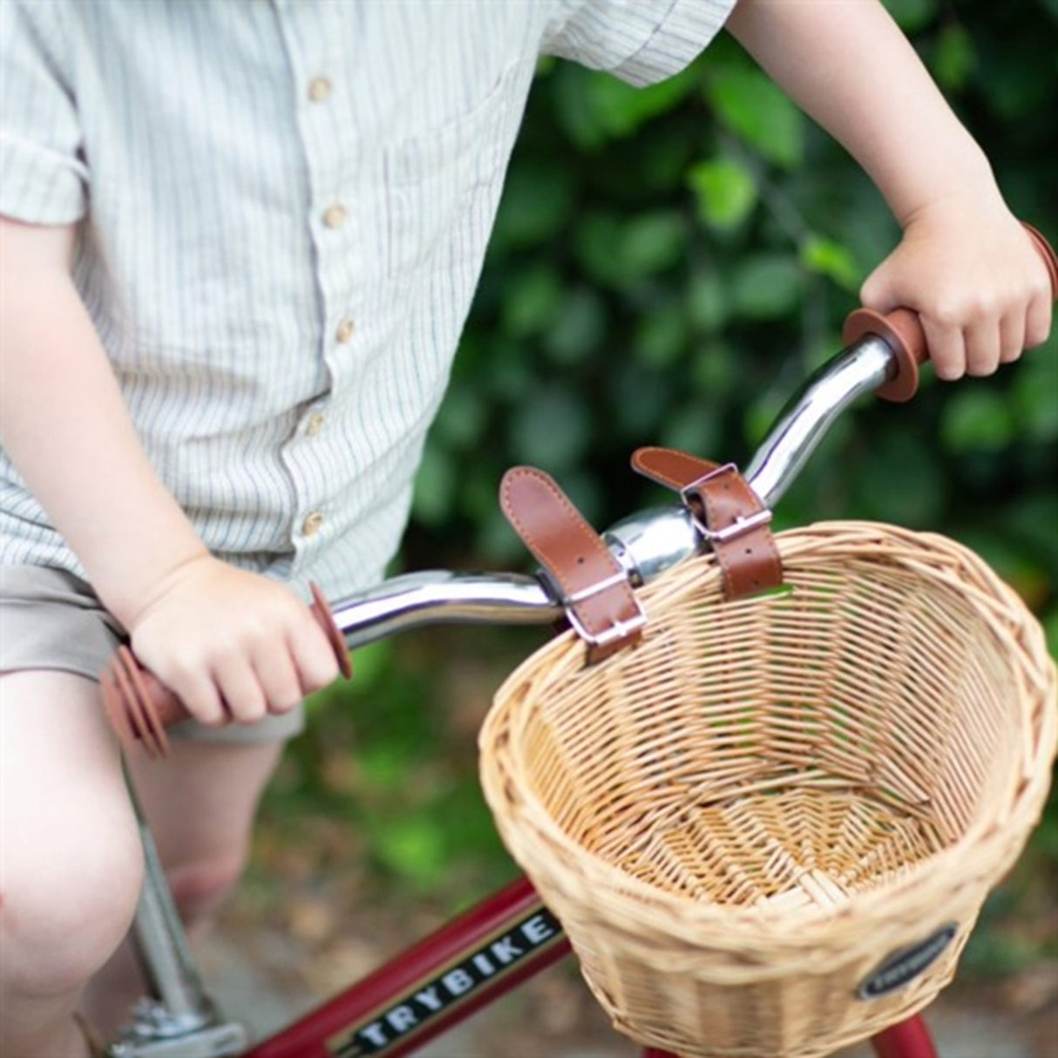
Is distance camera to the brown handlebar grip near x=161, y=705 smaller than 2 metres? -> yep
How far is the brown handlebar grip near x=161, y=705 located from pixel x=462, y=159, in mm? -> 323 millimetres
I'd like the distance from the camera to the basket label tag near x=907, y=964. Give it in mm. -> 1058 millimetres
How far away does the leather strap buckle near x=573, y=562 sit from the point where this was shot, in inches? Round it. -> 47 inches
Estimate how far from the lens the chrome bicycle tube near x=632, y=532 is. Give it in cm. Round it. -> 120 centimetres
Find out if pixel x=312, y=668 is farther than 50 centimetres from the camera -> yep
